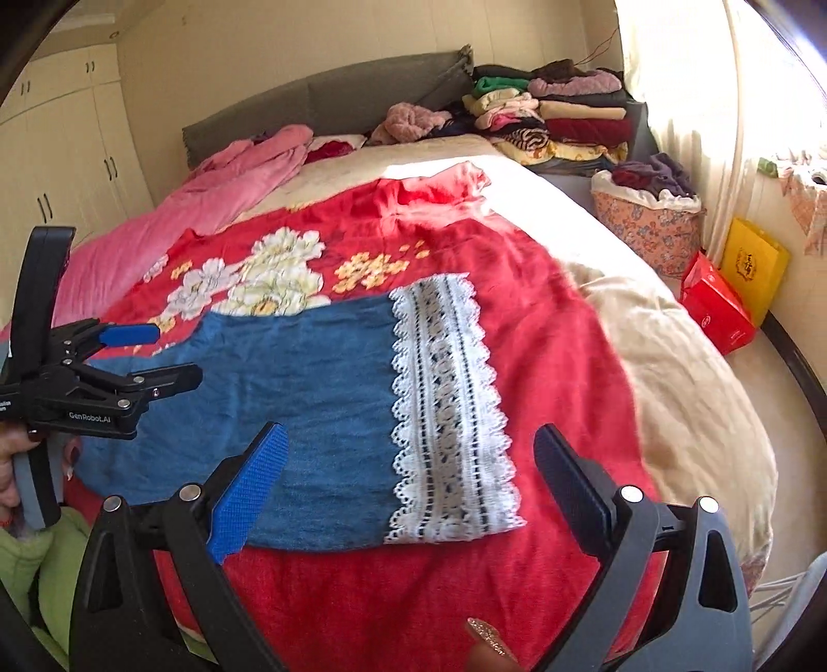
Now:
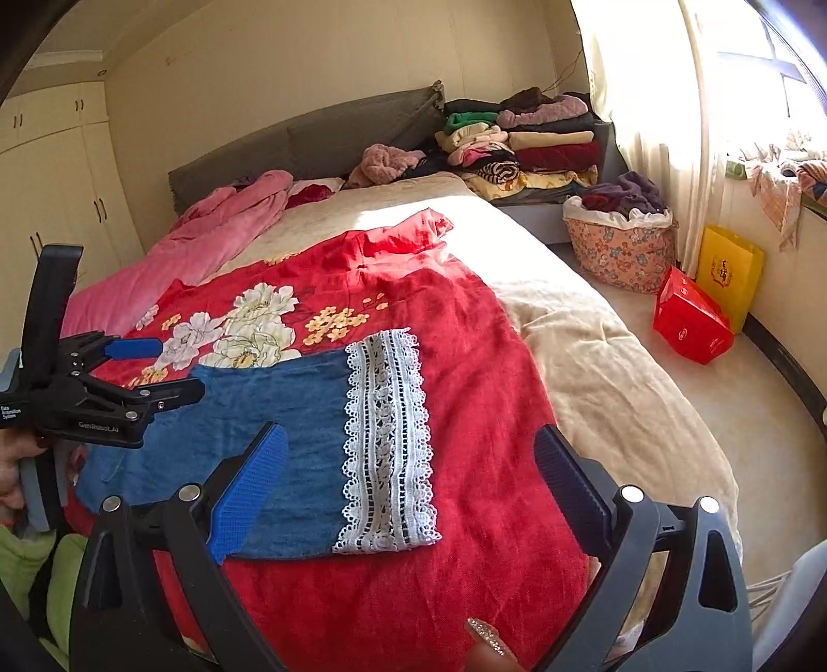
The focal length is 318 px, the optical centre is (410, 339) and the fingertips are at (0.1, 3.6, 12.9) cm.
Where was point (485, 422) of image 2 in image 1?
[559, 384]
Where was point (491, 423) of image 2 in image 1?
[565, 386]
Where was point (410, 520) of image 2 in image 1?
[489, 503]
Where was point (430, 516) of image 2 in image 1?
[513, 498]
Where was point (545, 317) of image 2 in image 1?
[602, 279]
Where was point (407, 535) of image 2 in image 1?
[486, 522]
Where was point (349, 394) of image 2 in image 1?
[396, 346]
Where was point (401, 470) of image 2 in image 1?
[472, 439]
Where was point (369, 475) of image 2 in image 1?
[426, 445]
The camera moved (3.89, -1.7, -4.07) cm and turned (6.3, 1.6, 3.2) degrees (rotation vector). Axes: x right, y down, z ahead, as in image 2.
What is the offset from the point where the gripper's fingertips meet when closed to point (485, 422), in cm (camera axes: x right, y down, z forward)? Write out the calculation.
Match in image 1: (559, 384)
Lens distortion: too large to triangulate
Estimated depth ≈ 23.6 cm
Right of the camera ≈ 5.8 cm
Down from the camera ≈ 6.4 cm
Offset = (right, down, depth) - fingertips = (5.8, 6.4, 23.6) - (0.1, 3.6, 12.9) = (5.7, 2.8, 10.7) cm
Between the fingers? no
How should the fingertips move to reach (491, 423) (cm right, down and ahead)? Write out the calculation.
Match in image 1: (565, 386)
Lens distortion: too large to triangulate
Estimated depth ≈ 23.5 cm
Right of the camera ≈ 6.3 cm
Down from the camera ≈ 6.5 cm
Offset = (right, down, depth) - fingertips = (6.3, 6.5, 23.5) - (0.1, 3.6, 12.9) = (6.2, 2.9, 10.6) cm
Between the fingers? no
